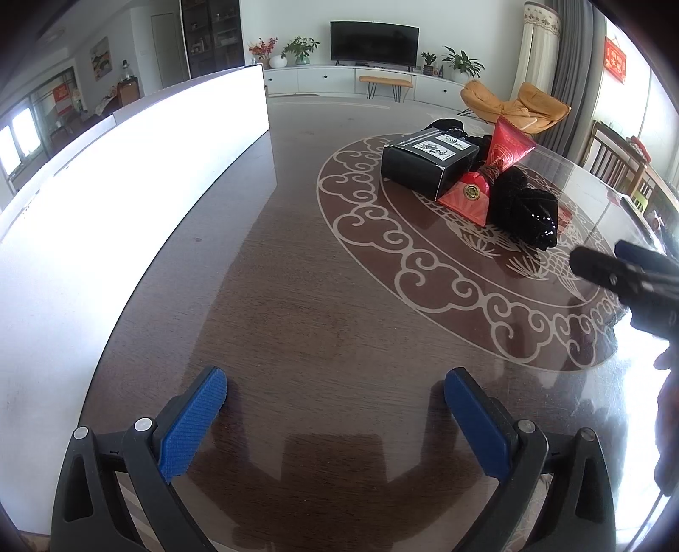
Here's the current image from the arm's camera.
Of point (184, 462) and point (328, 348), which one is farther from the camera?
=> point (328, 348)
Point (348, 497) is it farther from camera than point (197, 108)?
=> no
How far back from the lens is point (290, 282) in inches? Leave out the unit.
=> 5.9
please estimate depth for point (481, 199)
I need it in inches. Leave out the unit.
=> 7.0
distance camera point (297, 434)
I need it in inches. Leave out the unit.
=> 4.0
